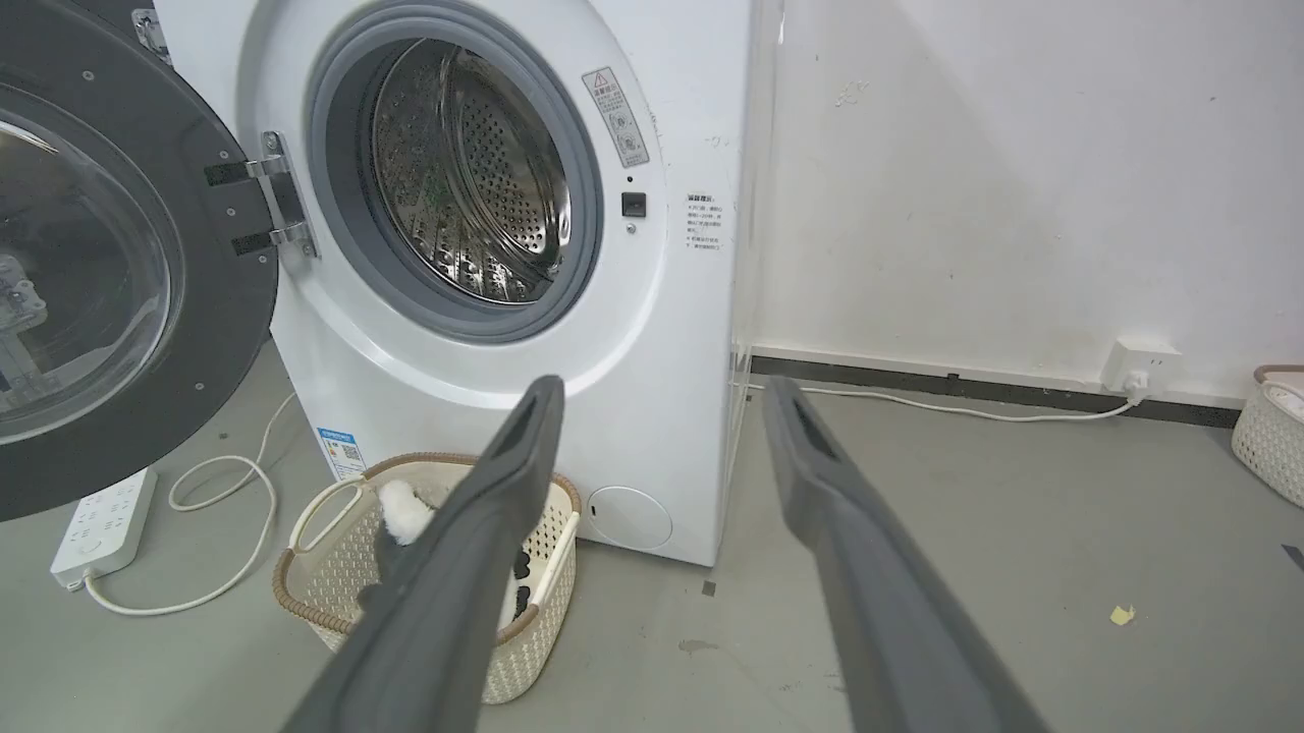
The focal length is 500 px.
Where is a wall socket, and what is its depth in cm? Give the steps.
Pixel: (1147, 357)
Edges: (1108, 361), (1176, 375)
Span in pixels = √((1176 - 1108)² + (375 - 361)²) = 69 px
Real span ≈ 11.2 cm
Depth = focal length · real span / span in pixels = 500 · 11.2 / 69 = 81.2 cm
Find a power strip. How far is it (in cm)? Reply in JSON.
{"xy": [102, 538], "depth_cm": 69.9}
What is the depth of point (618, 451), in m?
0.58
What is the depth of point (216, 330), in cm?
52.2
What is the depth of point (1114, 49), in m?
0.67
